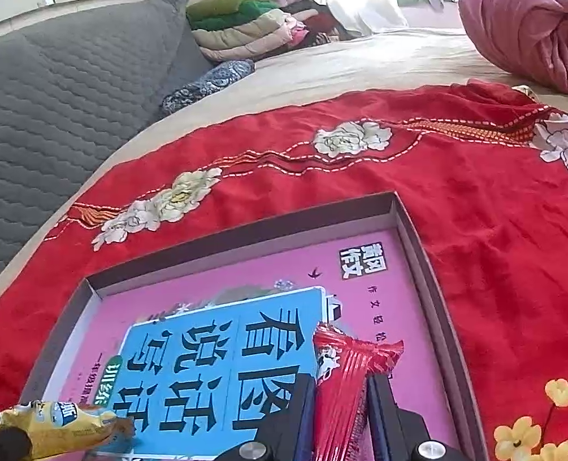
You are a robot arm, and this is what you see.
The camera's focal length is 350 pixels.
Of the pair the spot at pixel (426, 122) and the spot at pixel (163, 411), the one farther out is the spot at pixel (426, 122).
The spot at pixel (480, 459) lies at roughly 8.6 cm from the camera.
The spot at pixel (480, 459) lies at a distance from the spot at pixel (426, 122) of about 37.4 cm.
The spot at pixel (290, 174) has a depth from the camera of 37.4 cm.
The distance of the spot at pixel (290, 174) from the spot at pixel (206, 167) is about 16.7 cm.
